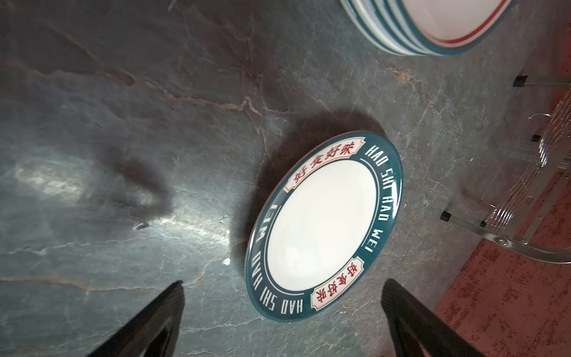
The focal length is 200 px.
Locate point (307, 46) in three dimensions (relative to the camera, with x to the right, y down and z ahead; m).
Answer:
(0.016, -0.077, 0.127)

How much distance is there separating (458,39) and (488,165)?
0.42 metres

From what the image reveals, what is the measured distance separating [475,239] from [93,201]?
2.730 feet

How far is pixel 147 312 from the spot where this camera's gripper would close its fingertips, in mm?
55

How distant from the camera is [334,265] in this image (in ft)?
0.72

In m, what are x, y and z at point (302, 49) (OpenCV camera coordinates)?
(0.012, -0.075, 0.126)

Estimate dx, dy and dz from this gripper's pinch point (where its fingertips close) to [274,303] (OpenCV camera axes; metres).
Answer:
(-0.008, 0.054, 0.081)

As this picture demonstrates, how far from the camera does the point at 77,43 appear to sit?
0.08 metres

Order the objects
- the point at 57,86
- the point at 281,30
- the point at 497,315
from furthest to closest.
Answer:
the point at 497,315 > the point at 281,30 > the point at 57,86

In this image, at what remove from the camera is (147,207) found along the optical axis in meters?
0.11

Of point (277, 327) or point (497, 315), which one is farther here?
point (497, 315)

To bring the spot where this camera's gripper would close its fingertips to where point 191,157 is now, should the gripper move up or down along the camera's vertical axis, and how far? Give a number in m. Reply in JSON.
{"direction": "up", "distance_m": 0.061}

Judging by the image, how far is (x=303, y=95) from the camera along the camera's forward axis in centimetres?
13.8

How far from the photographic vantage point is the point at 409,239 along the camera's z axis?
1.073 ft

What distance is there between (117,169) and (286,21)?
0.386 ft

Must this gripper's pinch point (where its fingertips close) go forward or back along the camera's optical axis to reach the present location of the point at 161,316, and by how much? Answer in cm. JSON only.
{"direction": "back", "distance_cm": 1.7}

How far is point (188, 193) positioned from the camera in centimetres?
12.2

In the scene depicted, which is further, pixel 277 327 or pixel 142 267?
pixel 277 327

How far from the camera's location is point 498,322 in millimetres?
583

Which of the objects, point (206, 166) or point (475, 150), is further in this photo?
point (475, 150)

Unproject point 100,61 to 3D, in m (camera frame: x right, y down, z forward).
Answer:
(-0.077, -0.046, 0.084)

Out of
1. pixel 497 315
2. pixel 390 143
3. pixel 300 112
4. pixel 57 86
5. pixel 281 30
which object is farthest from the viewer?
pixel 497 315

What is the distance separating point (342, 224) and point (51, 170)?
0.663 feet

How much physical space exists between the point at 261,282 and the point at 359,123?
0.492 feet

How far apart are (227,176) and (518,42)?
16.86 inches

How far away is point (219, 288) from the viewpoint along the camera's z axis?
16.0 cm

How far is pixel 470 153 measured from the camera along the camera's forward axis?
334 mm
